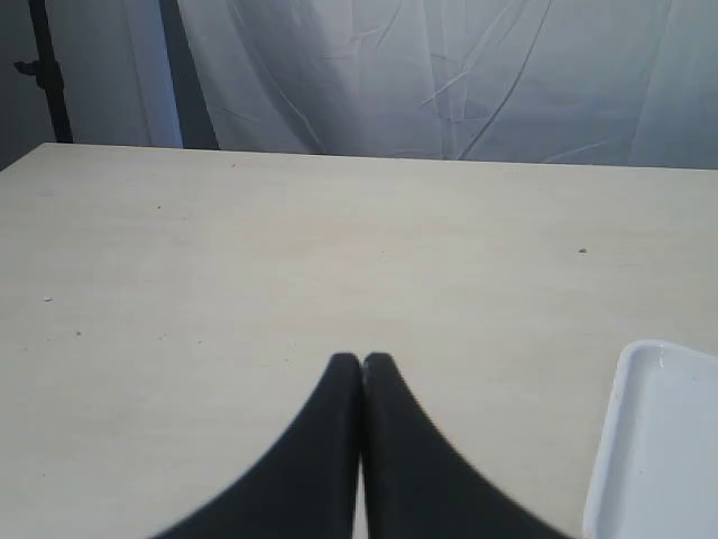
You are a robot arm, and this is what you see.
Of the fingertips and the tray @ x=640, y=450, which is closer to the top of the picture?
the fingertips
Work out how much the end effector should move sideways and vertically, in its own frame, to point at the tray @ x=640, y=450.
right by 15.7 centimetres and down by 14.7 centimetres
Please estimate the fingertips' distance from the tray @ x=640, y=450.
26.4 centimetres
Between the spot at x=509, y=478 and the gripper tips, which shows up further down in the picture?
the spot at x=509, y=478
